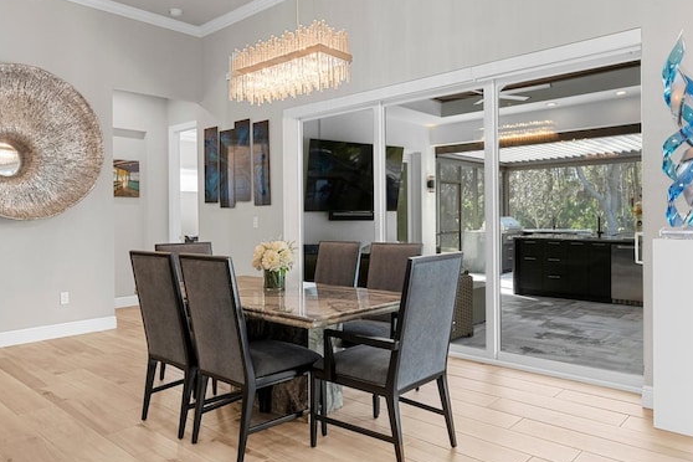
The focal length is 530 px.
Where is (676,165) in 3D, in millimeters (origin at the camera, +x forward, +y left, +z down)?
(2949, -1800, -357)

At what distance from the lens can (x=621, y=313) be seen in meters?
3.63

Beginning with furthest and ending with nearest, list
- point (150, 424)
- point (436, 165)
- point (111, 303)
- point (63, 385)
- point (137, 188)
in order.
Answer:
point (137, 188) > point (111, 303) > point (436, 165) > point (63, 385) > point (150, 424)

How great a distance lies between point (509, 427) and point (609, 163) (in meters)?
1.93

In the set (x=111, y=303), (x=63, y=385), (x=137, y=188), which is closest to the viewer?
(x=63, y=385)

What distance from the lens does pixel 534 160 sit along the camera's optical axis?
13.0 ft

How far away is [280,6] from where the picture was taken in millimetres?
5385

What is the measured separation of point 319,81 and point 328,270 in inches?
58.5

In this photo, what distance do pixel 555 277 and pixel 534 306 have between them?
267 mm

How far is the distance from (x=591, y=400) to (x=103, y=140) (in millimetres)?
4926

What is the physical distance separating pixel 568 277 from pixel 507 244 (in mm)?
499

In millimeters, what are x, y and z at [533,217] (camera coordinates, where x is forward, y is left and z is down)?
(3996, -1391, -98)

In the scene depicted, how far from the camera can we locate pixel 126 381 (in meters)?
3.68

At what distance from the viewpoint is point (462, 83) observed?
4.08m

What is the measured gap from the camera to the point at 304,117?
5.42 m

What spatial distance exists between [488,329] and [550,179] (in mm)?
1208

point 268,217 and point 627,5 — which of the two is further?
point 268,217

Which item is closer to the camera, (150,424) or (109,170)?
(150,424)

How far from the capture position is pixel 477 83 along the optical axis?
13.3ft

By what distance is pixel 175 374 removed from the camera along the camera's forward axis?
3920mm

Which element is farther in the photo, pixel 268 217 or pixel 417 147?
pixel 268 217

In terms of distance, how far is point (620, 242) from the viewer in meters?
3.61

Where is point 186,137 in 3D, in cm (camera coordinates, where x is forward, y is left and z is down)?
(812, 246, -145)
